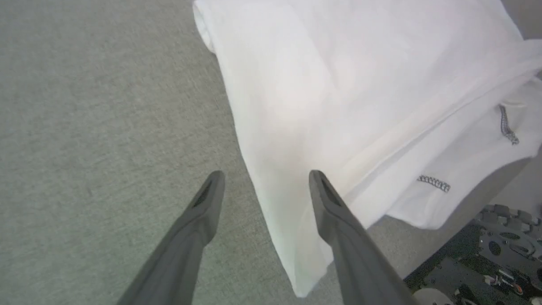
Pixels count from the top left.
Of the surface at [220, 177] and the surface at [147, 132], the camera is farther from the surface at [147, 132].
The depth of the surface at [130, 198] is 5.1 inches.
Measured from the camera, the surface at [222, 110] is 6.3 inches away.
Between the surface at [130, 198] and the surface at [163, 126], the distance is 2.0 inches.
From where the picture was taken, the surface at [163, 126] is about 5.9 inches away.
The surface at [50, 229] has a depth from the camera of 4.5 inches.
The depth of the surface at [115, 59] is 5.9 inches.
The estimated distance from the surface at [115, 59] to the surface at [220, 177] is 4.9 inches.
